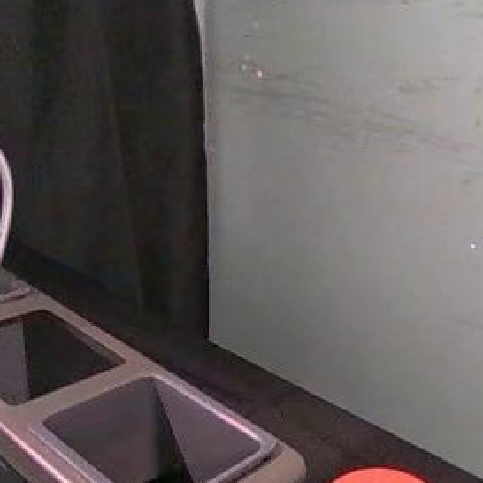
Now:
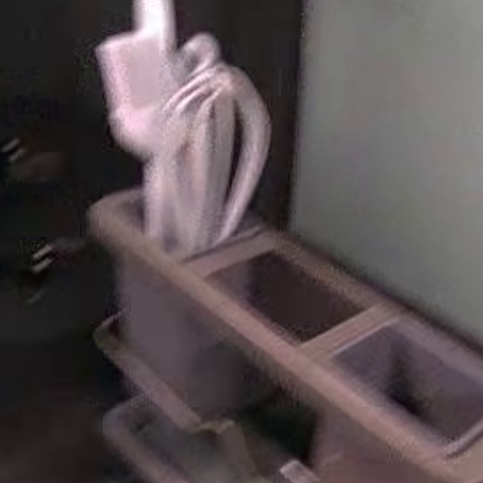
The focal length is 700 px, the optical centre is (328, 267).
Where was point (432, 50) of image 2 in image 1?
[326, 138]
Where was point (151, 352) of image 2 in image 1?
out of view
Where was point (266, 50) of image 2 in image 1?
[166, 152]
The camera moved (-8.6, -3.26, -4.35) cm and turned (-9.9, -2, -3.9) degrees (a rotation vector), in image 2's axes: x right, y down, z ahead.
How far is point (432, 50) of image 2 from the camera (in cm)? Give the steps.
In image 1: (326, 138)
Lens distortion: small
Without the rotation = (326, 138) rotated by (9.9, 2, 3.9) degrees = (364, 8)
Shift in x = 364 − 432 = -68 px
Pixels from centre = 364 − 328 = 36 px
Depth = (focal length × move right − pixels from centre × move ahead) ÷ shift = (700 × (-8.6) − 36 × (-4.35)) ÷ (-68) = (-6020 − (-156.6)) ÷ (-68) = -5863.4 ÷ (-68) = 86.2 cm
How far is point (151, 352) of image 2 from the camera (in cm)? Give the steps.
In image 1: out of view, so can't triangulate
Depth by eye ≈ 37.7 cm
